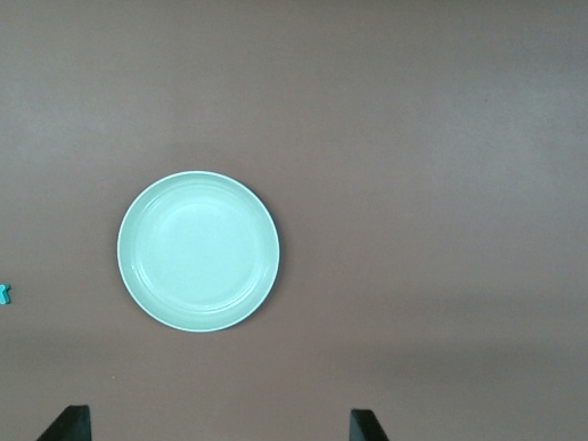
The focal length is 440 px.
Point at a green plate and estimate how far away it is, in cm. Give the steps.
Location: (198, 238)
Opposite edges: (117, 251), (278, 251)
Apparent size = 278 − 117 = 161 px
Physical size ≈ 19.8 cm
Depth = focal length × physical size ÷ apparent size = 440 × 19.8 ÷ 161 = 54.1 cm
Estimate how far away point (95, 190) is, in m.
0.56
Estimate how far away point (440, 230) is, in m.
0.55
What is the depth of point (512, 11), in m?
0.51
